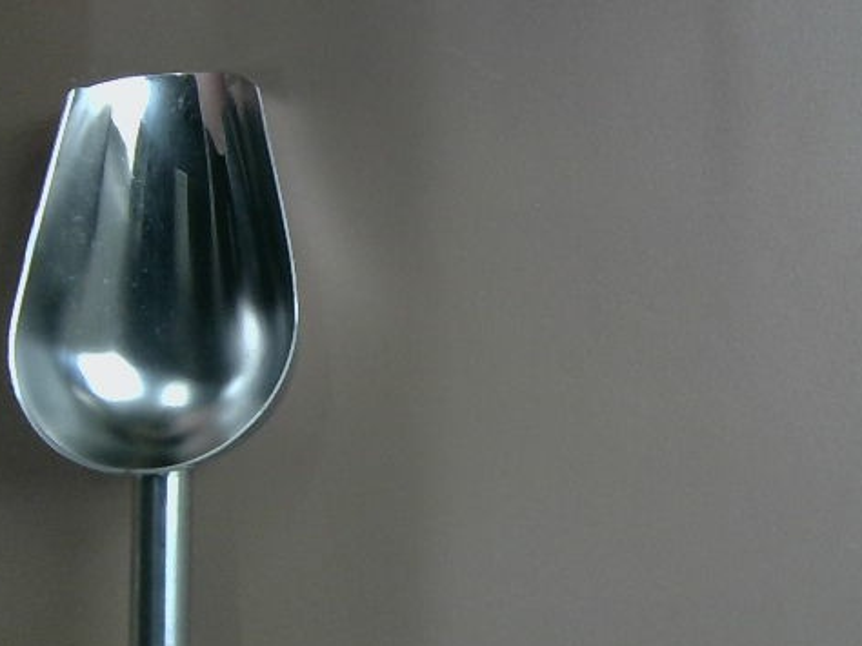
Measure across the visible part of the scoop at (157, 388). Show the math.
Physical size ≈ 8.7 cm
Edges: (7, 356), (267, 412)
Apparent size = sqrt((267 - 7)^2 + (412 - 356)^2) = 266 px
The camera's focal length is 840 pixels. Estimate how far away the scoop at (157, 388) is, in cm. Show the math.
Distance from the camera = focal length * physical size / apparent size = 840 * 8.7 / 266 = 27.5 cm
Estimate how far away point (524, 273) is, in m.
0.320
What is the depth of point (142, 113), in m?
0.303
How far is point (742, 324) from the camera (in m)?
0.320
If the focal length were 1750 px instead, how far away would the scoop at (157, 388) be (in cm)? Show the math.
Distance from the camera = focal length * physical size / apparent size = 1750 * 8.7 / 266 = 57.2 cm
